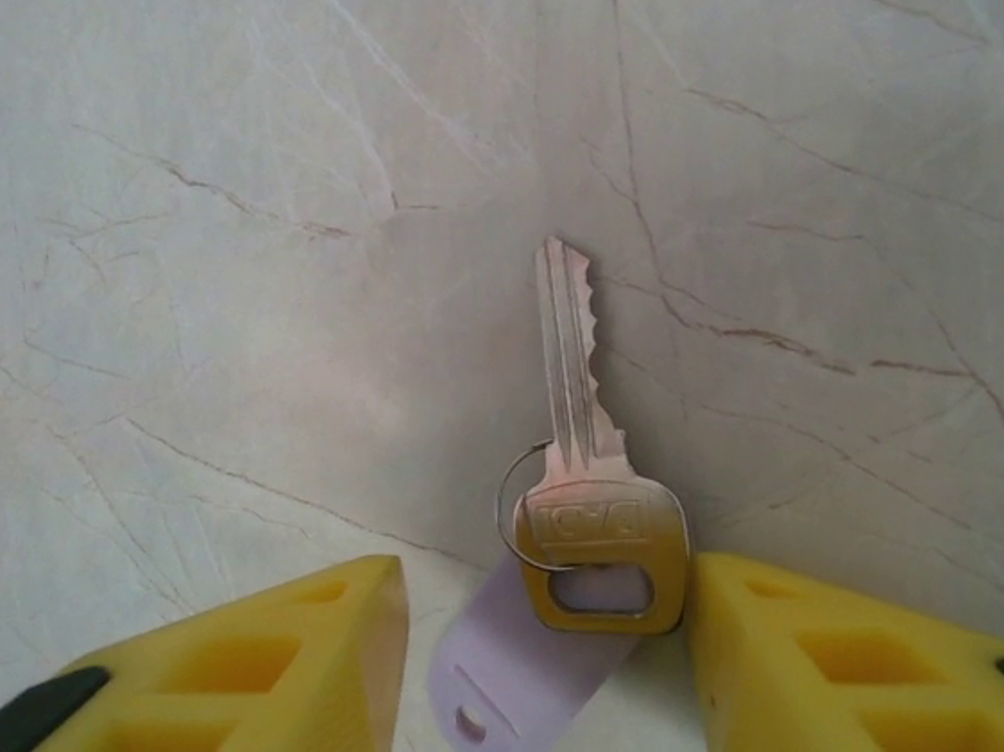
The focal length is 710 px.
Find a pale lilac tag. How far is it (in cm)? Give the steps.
Pixel: (510, 679)
Edges: (455, 623), (575, 714)
Span in the image = √((575 - 455)² + (714 - 623)²) = 151 px
Actual span ≈ 2.2 cm
Depth = focal length × actual span / span in the image = 710 × 2.2 / 151 = 10.3 cm
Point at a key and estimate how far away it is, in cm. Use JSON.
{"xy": [595, 518], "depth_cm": 9.3}
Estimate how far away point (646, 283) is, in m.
0.094
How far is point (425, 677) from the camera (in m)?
0.115
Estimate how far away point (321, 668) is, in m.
0.063
